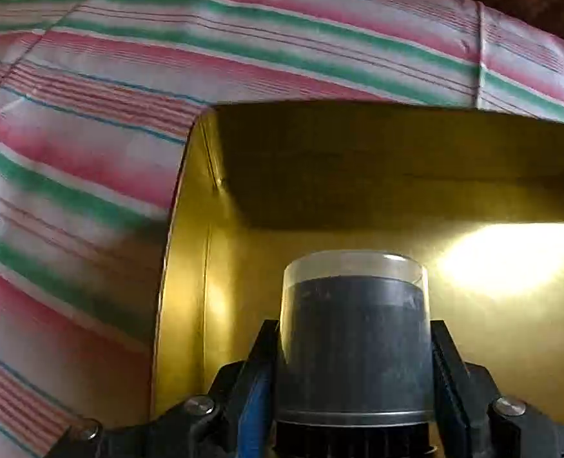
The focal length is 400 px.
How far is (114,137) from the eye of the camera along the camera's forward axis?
21.7 cm

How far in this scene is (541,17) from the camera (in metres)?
0.277

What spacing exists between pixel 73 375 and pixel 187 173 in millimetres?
109

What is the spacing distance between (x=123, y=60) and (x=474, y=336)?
277 millimetres

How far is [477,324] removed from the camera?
0.163 m

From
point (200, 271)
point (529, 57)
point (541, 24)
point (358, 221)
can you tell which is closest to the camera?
point (200, 271)

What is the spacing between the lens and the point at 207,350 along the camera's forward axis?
0.160m

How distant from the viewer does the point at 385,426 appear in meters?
0.078

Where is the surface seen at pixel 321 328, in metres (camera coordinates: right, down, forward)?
(0.009, 0.023, 0.091)

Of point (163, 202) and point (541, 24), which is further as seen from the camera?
point (541, 24)

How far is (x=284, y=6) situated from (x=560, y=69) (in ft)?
0.775

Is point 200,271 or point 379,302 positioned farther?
point 200,271

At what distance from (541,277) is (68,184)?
264mm

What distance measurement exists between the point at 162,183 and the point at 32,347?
0.359 feet

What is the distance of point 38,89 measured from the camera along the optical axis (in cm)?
24.0

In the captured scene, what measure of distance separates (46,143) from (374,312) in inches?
8.99

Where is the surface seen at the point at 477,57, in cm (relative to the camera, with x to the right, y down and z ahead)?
(14.1, -12.9, 24.8)

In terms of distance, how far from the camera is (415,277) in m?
0.100

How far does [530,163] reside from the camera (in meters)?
0.179

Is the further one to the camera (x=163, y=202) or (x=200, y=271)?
(x=163, y=202)

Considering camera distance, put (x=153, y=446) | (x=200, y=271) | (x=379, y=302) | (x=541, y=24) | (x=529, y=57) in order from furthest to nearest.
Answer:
(x=541, y=24) → (x=529, y=57) → (x=200, y=271) → (x=379, y=302) → (x=153, y=446)

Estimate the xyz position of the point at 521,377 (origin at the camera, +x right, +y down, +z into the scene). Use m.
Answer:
(0.108, 0.071, 0.150)

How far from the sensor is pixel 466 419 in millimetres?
69
